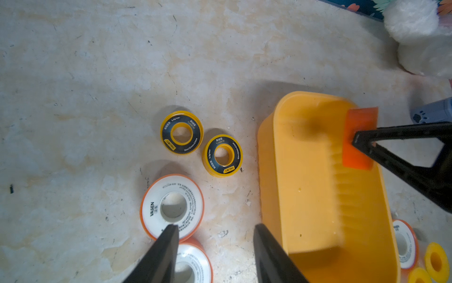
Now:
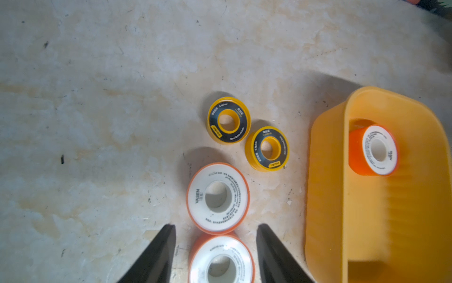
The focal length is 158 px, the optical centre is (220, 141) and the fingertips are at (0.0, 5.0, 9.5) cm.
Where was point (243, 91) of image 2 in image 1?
[198, 103]
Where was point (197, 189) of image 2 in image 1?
[151, 202]
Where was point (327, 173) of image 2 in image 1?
[272, 173]
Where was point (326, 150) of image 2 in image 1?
[270, 151]
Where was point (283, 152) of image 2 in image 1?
[237, 157]
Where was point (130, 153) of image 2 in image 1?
[84, 174]
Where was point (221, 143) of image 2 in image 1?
[177, 154]
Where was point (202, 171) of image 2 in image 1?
[155, 184]
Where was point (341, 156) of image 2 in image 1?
[275, 158]
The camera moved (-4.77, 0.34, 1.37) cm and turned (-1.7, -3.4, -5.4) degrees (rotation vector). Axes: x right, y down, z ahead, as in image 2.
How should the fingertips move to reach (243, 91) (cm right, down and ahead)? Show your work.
Match in image 1: (198, 103)
Lens distortion: small
Without the rotation = (198, 103) rotated by (1.7, 3.4, 5.4) degrees = (211, 97)
Disparity in x = 211 - 243 = -32 px
Pixels from centre = 211 - 220 = -9 px
Depth = (focal length * move right - pixels from centre * move ahead) / disparity = (158 * (-4.77) - (-9) * 1.37) / (-32) = (-753.66 - (-12.33)) / (-32) = -741.33 / (-32) = 23.2 cm
Right of the camera: about 3.5 cm
Down from the camera: about -6.9 cm
Offset = (right, down, depth) - fingertips = (3.5, -6.9, 23.2) - (0.0, 5.0, 9.5) = (3.5, -11.9, 13.7) cm
Between the fingers? no
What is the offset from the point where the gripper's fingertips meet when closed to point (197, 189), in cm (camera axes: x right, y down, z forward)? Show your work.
Match in image 1: (151, 202)
Lens distortion: small
Without the rotation = (151, 202) rotated by (1.7, 3.4, 5.4) degrees = (158, 189)
Disparity in x = 158 - 197 = -39 px
Pixels from centre = 158 - 220 = -62 px
Depth = (focal length * move right - pixels from centre * move ahead) / disparity = (158 * (-4.77) - (-62) * 1.37) / (-39) = (-753.66 - (-84.94)) / (-39) = -668.72 / (-39) = 17.1 cm
Right of the camera: about -2.5 cm
Down from the camera: about 4.8 cm
Offset = (right, down, depth) - fingertips = (-2.5, 4.8, 17.1) - (0.0, 5.0, 9.5) = (-2.5, -0.2, 7.6) cm
Between the fingers? no
